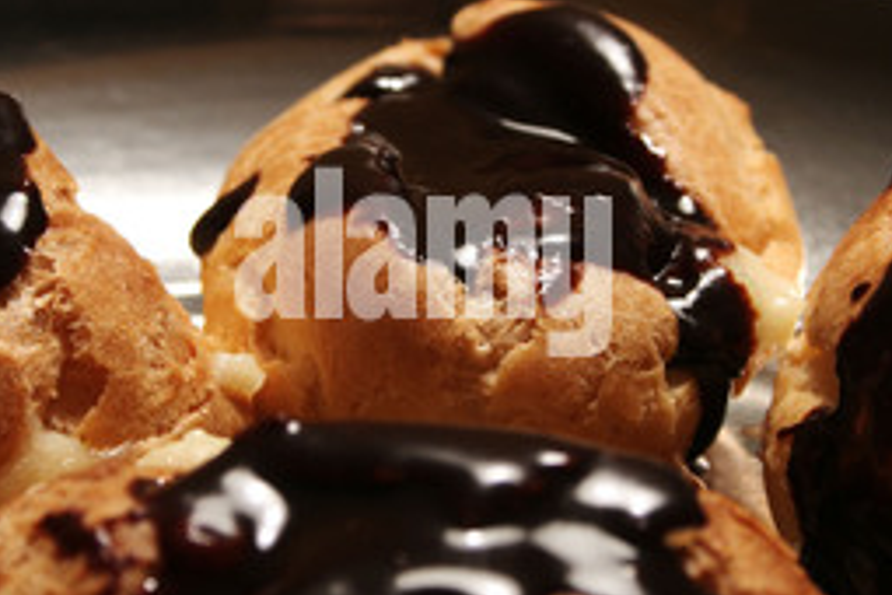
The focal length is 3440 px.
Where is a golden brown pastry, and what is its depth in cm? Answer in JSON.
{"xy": [512, 236], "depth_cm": 34.1}
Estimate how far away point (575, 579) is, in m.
0.288
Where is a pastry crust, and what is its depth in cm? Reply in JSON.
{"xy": [498, 341], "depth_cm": 33.7}
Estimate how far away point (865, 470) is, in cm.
33.4
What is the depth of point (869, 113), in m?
0.422
